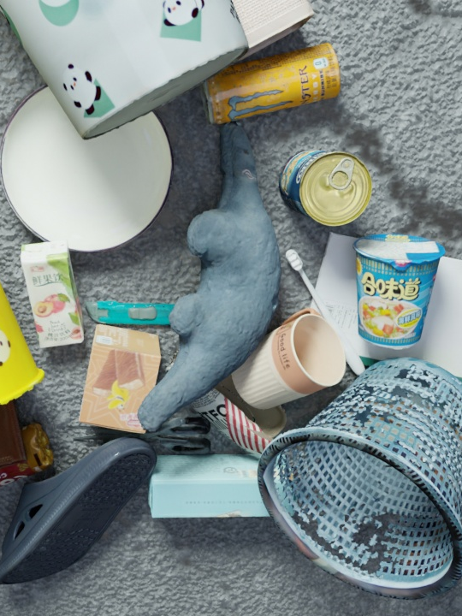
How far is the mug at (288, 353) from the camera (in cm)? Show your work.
Edges: (236, 389), (339, 338)
Physical size across the view ~ 13.1 cm
Size in the image = sqrt((339 - 236)**2 + (389 - 338)**2) = 115 px
Focal length ~ 790 px
Depth = focal length * physical size / size in the image = 790 * 13.1 / 115 = 90.0 cm
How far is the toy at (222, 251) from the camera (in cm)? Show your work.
Edges: (238, 122), (153, 431)
Physical size across the view ~ 35.5 cm
Size in the image = sqrt((238 - 153)**2 + (431 - 122)**2) = 320 px
Depth = focal length * physical size / size in the image = 790 * 35.5 / 320 = 87.6 cm
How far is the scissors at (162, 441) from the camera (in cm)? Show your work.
Edges: (73, 439), (209, 438)
Physical size across the view ~ 16.3 cm
Size in the image = sqrt((209 - 73)**2 + (439 - 438)**2) = 136 px
Depth = focal length * physical size / size in the image = 790 * 16.3 / 136 = 94.7 cm
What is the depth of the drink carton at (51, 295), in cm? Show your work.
Edges: (41, 242), (64, 345)
Physical size across the view ~ 11.9 cm
Size in the image = sqrt((64 - 41)**2 + (345 - 242)**2) = 106 px
Depth = focal length * physical size / size in the image = 790 * 11.9 / 106 = 88.7 cm
